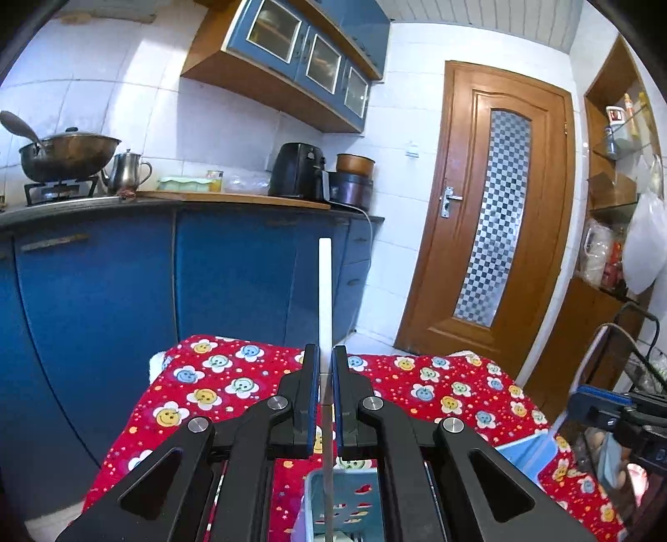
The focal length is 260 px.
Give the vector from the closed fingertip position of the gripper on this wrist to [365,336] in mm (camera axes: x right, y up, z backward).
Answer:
(257, -309, -1582)

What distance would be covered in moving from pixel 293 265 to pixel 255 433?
870 millimetres

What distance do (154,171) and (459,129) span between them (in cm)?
153.2

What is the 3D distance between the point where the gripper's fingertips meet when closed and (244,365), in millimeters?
243

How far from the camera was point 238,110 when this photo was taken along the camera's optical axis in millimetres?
969

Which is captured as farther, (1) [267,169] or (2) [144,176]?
(1) [267,169]

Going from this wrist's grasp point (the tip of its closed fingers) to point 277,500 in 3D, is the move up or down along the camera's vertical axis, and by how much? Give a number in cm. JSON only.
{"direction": "down", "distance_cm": 14.7}

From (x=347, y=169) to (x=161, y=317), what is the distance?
1.197 m

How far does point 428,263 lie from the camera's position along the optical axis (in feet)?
4.578

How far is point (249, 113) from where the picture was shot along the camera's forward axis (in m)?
1.030

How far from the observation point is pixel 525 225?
107.5cm

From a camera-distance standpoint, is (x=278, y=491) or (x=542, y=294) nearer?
(x=278, y=491)

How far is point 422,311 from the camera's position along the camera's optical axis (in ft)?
4.800

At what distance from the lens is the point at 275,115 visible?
1169mm

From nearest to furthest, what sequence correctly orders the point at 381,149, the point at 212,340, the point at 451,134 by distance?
the point at 212,340 → the point at 451,134 → the point at 381,149

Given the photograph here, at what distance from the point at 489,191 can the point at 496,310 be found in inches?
26.56

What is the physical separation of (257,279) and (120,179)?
600mm

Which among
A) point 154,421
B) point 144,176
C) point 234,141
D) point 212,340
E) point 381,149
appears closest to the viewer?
point 154,421

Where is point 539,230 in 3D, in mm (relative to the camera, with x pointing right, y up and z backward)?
(1160, 300, -1034)

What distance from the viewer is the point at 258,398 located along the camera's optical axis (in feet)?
0.912

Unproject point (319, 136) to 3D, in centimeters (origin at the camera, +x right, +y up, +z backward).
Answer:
(-5.4, 100.6, -153.9)

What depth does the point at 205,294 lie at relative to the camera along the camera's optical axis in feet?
2.007

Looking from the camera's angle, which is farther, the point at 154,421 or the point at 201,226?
the point at 201,226

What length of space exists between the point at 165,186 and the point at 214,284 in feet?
1.582

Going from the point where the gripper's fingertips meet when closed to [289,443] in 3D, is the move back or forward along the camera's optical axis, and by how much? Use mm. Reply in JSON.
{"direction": "back", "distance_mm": 66}

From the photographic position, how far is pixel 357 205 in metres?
1.358

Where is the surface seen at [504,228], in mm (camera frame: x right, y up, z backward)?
(969, 312, -1147)
